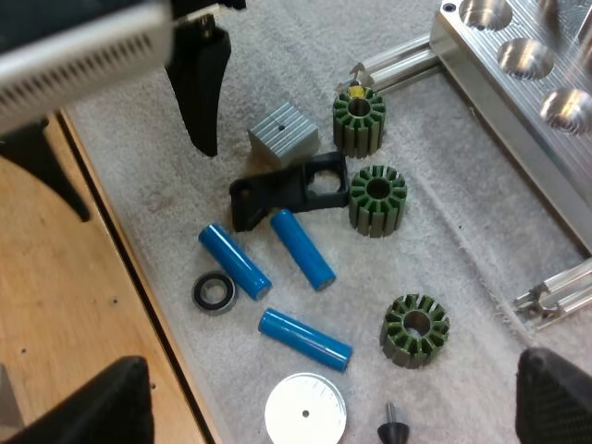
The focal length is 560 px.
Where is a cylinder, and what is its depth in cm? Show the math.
Pixel: (301, 249)
Edges: (277, 212), (327, 285)
Size in pixels = sqrt((327 - 277)**2 + (285 - 212)**2) = 88 px
Physical size ~ 6.6 cm
Distance = focal length * physical size / size in pixels = 560 * 6.6 / 88 = 42.0 cm
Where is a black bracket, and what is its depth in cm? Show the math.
Pixel: (287, 189)
Edges: (230, 205), (347, 177)
Size in pixels = sqrt((347 - 230)**2 + (205 - 177)**2) = 120 px
Physical size ~ 9.0 cm
Distance = focal length * physical size / size in pixels = 560 * 9.0 / 120 = 42.0 cm
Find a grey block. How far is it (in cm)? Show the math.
Pixel: (283, 133)
Edges: (260, 157), (310, 120)
Size in pixels = sqrt((310 - 260)**2 + (157 - 120)**2) = 62 px
Physical size ~ 4.7 cm
Distance = focal length * physical size / size in pixels = 560 * 4.7 / 62 = 42.5 cm
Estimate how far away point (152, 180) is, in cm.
44.1
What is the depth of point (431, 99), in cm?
46.0
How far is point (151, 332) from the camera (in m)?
0.39
